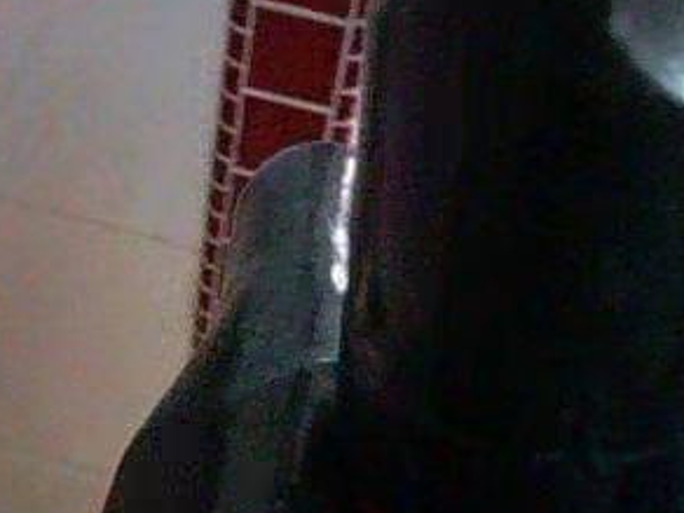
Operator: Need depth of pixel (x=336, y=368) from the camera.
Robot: That's 6.4 cm.
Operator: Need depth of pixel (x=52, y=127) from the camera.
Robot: That's 52.1 cm.
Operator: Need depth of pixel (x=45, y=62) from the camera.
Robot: That's 49.4 cm.
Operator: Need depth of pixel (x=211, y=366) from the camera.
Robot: That's 6.8 cm.
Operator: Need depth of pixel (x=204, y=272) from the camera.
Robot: That's 55.8 cm.
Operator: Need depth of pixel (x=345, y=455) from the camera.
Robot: That's 6.2 cm.
